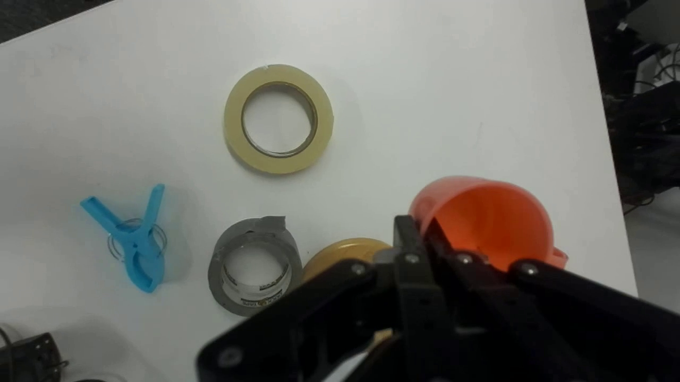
[request] so where's the tan tape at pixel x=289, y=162 relative to the camera? x, y, z please, in inches, axes x right, y down, z forward.
[reply] (-2.3, -1.3, 17.2)
[request] With the camera at the origin and axes x right, y down, z forward, what are the coordinates of the blue clip in inches?
[reply] (-8.7, 3.1, 17.3)
[request] Find the orange cup in the camera frame (x right, y down, z forward) and report its coordinates in inches.
[reply] (2.8, 0.5, 7.4)
